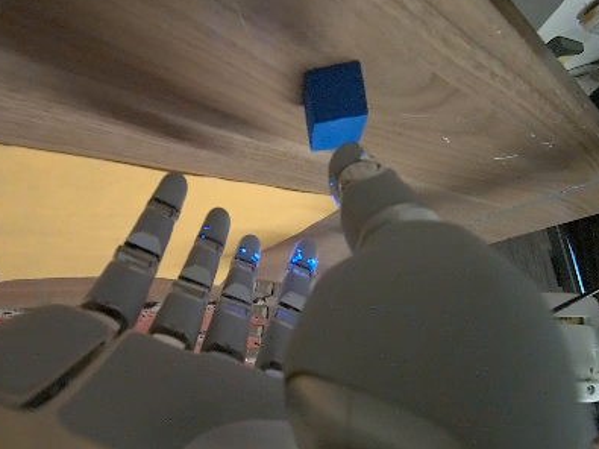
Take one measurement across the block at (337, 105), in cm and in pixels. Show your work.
Real size ≈ 2.8 cm
Endpoints: (304, 111), (366, 101)
Apparent size = √((366 − 304)² + (111 − 101)²) = 63 px
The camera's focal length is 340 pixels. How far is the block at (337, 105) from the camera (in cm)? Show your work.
Depth = focal length × real size ÷ apparent size = 340 × 2.8 ÷ 63 = 15.1 cm
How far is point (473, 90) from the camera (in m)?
0.194
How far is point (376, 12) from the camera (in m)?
0.137
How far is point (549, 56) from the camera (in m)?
0.187
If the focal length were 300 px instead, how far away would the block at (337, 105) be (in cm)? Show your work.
Depth = focal length × real size ÷ apparent size = 300 × 2.8 ÷ 63 = 13.3 cm
